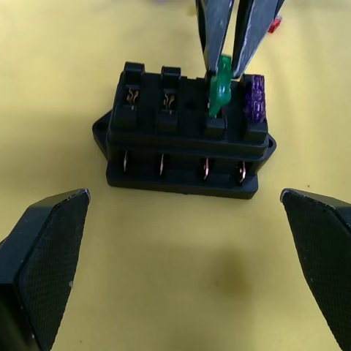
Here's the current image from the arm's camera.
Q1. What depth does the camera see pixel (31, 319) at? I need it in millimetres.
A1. approximately 59mm

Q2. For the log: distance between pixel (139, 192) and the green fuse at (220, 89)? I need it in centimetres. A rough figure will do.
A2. approximately 5cm

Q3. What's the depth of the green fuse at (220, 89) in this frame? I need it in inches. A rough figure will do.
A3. approximately 4in

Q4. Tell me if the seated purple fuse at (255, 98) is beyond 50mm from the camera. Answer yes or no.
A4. yes

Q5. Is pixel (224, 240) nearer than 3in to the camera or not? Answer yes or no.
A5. no

